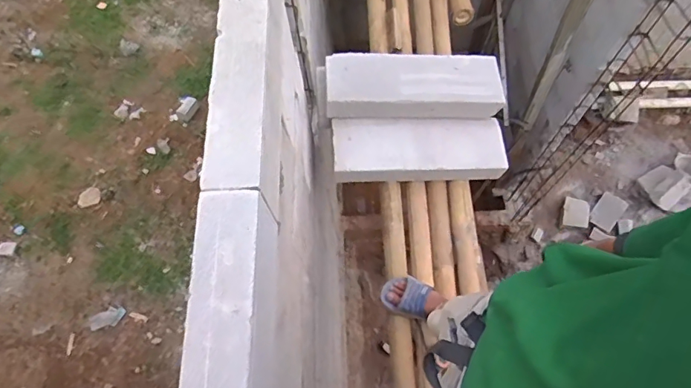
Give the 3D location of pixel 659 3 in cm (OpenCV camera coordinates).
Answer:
(108.0, -65.8, 151.7)

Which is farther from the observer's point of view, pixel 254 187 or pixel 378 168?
pixel 378 168

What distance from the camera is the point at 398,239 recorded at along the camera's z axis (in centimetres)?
158.7

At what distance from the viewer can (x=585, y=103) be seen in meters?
2.167

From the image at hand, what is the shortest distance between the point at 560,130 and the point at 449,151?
116.2 centimetres

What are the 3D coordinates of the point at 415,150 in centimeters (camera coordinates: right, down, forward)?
(23.9, -15.1, 157.2)

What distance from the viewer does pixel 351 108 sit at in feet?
5.015

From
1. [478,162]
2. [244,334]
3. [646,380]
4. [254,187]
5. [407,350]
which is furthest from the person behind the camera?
[478,162]

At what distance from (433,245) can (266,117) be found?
923 mm

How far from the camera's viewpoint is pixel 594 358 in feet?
1.032

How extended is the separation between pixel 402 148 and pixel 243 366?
102.6 centimetres

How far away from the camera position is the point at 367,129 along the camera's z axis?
1564 mm

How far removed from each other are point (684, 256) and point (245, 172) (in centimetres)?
64.5

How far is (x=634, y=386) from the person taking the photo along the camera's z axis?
0.266 m

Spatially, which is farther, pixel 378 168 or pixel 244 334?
pixel 378 168

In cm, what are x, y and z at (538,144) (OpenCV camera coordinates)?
(115.8, -30.1, 273.5)

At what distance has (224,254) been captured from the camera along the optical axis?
742 mm

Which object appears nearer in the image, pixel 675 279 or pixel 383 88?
pixel 675 279

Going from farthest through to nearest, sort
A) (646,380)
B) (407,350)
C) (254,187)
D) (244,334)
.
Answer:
(407,350) → (254,187) → (244,334) → (646,380)

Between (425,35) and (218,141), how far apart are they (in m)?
1.331

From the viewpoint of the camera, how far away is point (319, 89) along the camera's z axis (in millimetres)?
1621

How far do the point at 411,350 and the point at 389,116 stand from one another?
0.746 m

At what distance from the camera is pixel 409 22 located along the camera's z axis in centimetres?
184.5
